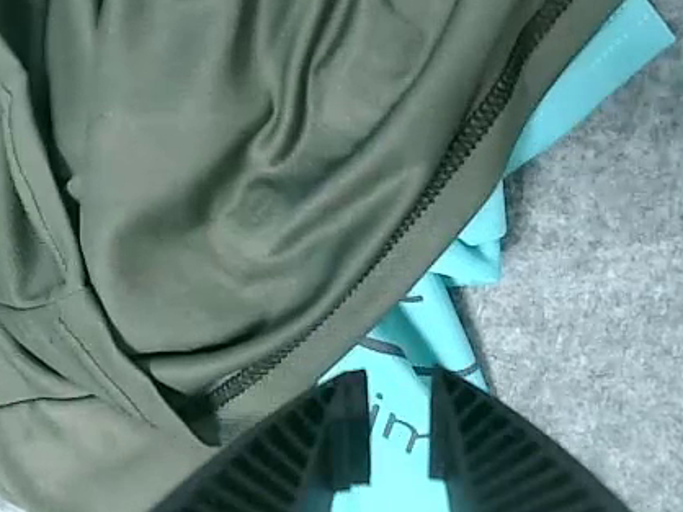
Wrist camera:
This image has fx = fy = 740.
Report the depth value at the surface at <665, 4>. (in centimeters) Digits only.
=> 21
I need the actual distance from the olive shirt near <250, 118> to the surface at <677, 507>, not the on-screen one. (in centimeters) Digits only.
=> 18
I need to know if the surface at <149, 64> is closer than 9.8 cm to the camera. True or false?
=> False.
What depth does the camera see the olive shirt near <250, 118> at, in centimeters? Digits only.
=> 19
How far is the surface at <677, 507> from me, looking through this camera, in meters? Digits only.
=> 0.23
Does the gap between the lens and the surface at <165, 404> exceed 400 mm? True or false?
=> False.
